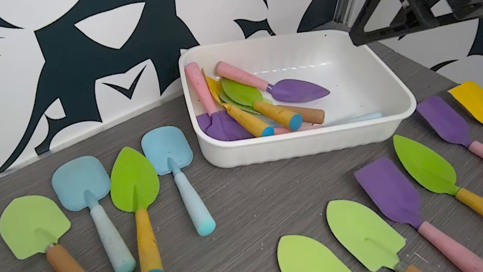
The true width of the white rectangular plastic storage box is 0.355 meters.
